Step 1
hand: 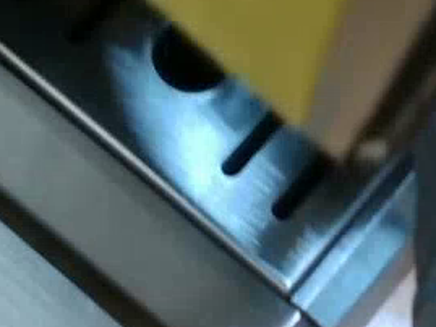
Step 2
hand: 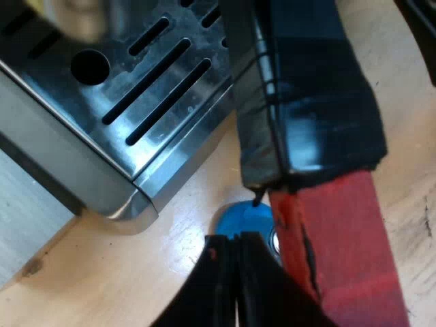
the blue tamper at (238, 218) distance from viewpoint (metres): 0.264
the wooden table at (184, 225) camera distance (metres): 0.271
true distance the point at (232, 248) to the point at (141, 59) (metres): 0.148
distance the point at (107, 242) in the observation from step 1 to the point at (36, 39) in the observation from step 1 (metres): 0.050
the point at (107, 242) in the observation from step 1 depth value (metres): 0.234
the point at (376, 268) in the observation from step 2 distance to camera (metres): 0.093
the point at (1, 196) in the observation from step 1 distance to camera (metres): 0.241
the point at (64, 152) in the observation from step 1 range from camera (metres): 0.237
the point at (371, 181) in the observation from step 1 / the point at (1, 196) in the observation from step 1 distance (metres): 0.089
